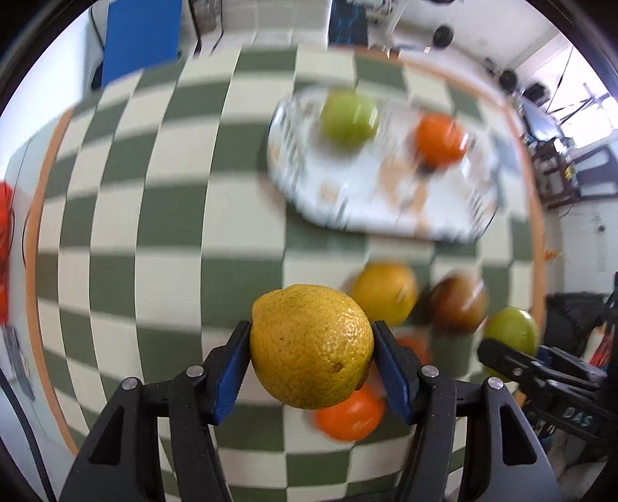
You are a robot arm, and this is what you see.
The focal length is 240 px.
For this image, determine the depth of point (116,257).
20.4 cm.
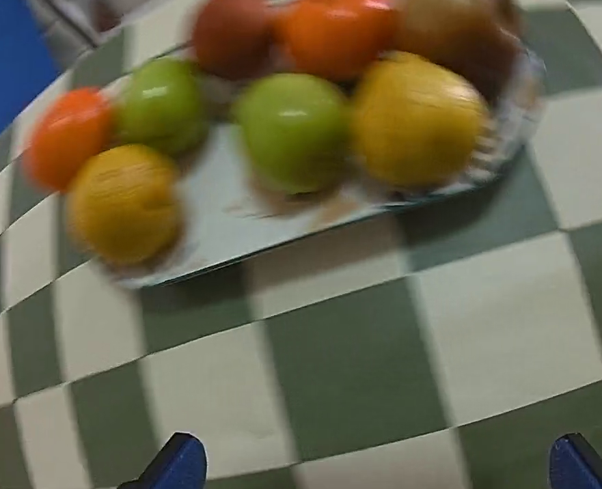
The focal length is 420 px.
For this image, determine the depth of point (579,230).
17.5 cm.
